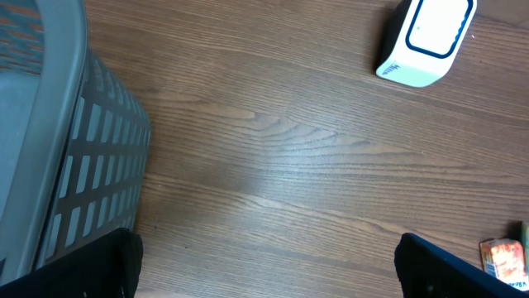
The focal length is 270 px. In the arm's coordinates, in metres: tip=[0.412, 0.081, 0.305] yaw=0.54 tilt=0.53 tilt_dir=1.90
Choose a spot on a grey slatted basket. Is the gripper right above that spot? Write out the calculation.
Grey slatted basket: at (78, 191)
Going straight down, the gripper lands at: (240, 184)
Gap right in the picture ≈ -0.115 m
Gap up in the picture ≈ 0.009 m (as if seen from straight overhead; perspective puts the point's pixel below the landing spot)
Picture right, in the arm's axes = (cos(yaw), sin(yaw)) = (cos(0.54), sin(0.54)) = (0.858, 0.514)
Picture up, in the arm's axes = (-sin(yaw), cos(yaw)) = (-0.514, 0.858)
Move = gap right × picture right + gap up × picture up = -0.115 × (0.858, 0.514) + 0.009 × (-0.514, 0.858) = (-0.103, -0.051) m
Goal = tip + move = (0.412, 0.081) + (-0.103, -0.051) = (0.309, 0.030) m
Distance to move = √((-0.103)² + (-0.051)²) = 0.115 m
Lined up (within 0.02 m)? 0.115 ≥ 0.02, so no
